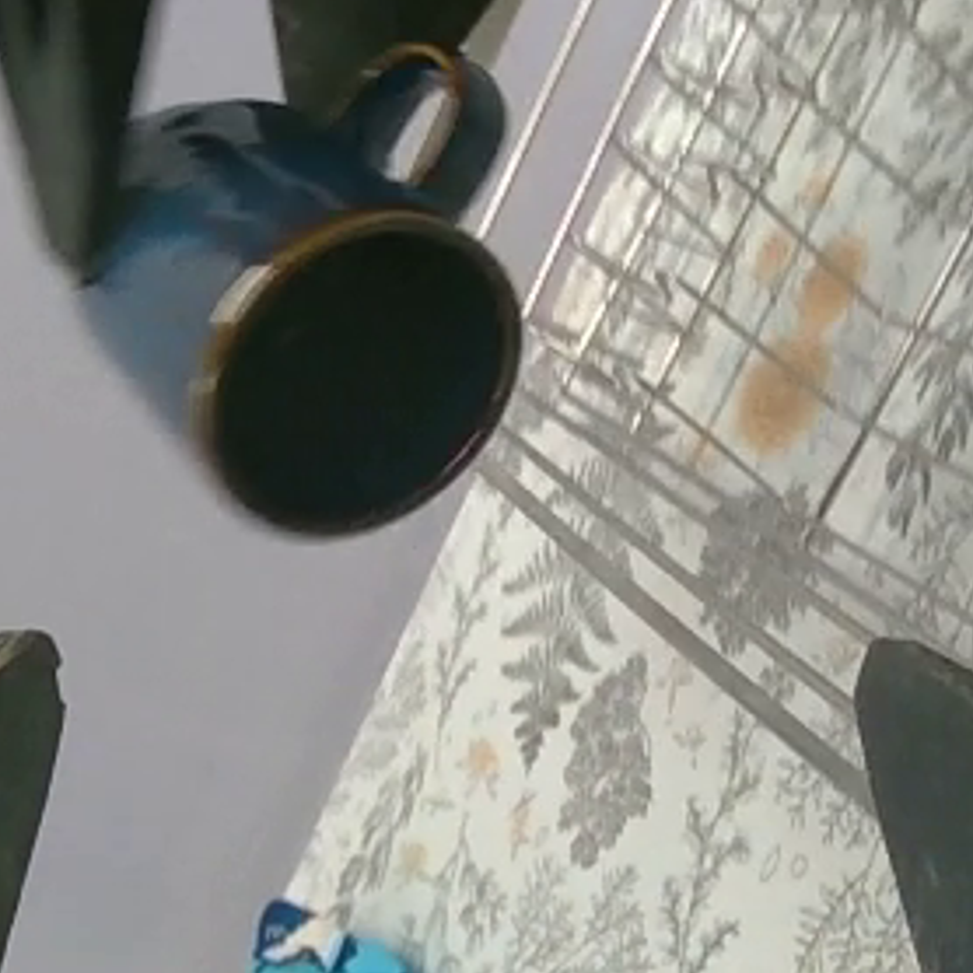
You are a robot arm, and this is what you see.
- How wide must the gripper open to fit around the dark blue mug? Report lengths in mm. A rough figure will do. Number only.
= 70
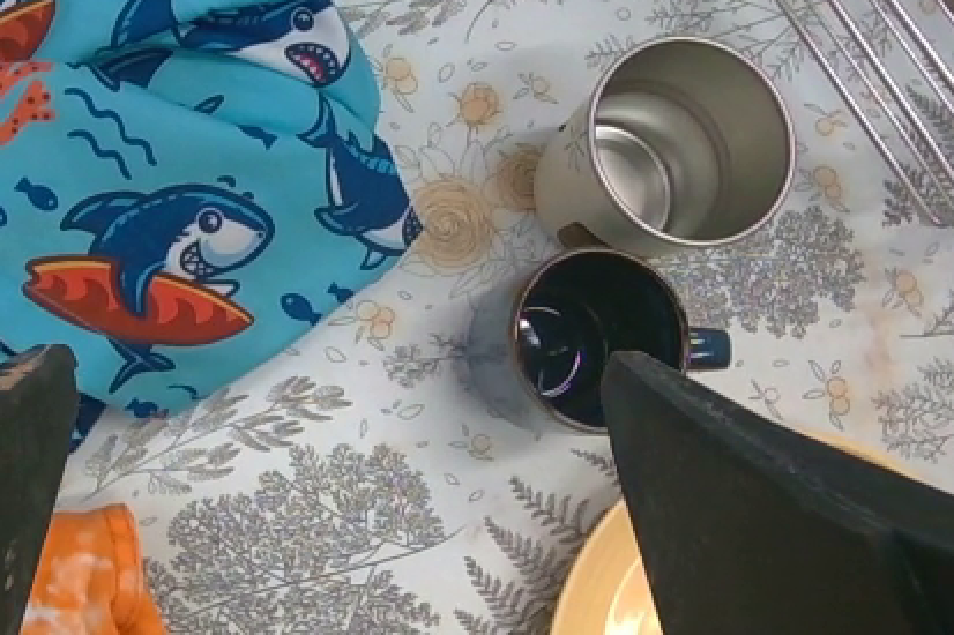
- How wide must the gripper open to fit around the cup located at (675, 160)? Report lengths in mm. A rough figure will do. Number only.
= 88
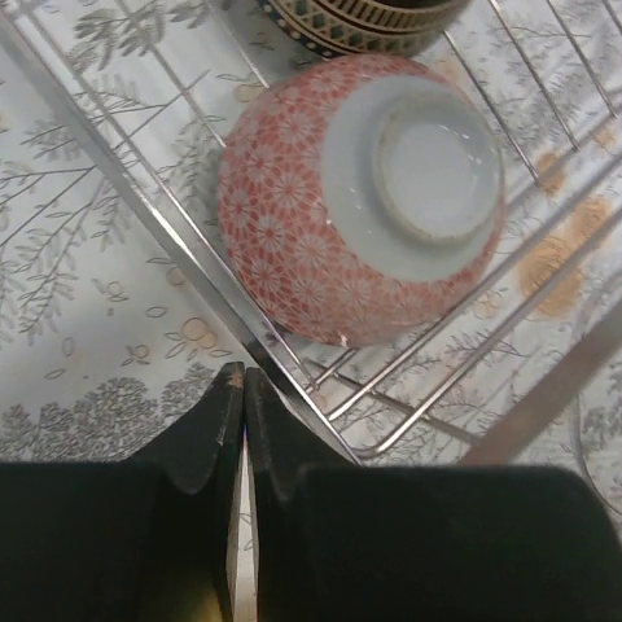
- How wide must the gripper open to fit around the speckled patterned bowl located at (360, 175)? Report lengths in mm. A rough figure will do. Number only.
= 91
